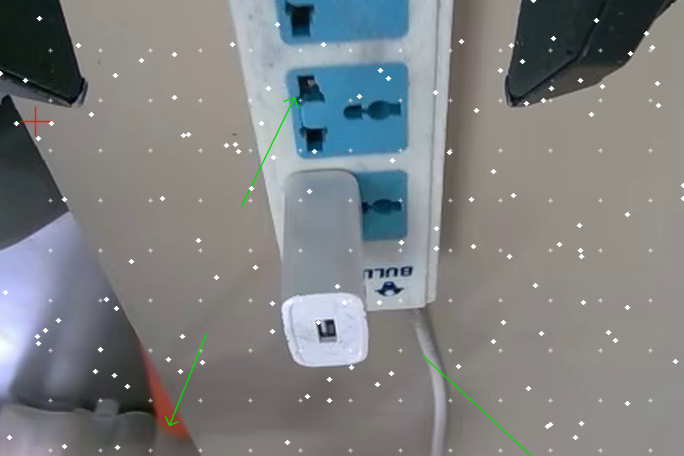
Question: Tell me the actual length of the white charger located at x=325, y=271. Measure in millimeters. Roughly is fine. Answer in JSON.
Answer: {"result_mm": 56}

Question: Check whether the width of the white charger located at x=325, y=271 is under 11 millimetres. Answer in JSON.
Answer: {"result": false}

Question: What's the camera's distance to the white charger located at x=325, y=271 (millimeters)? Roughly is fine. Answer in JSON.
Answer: {"result_mm": 172}

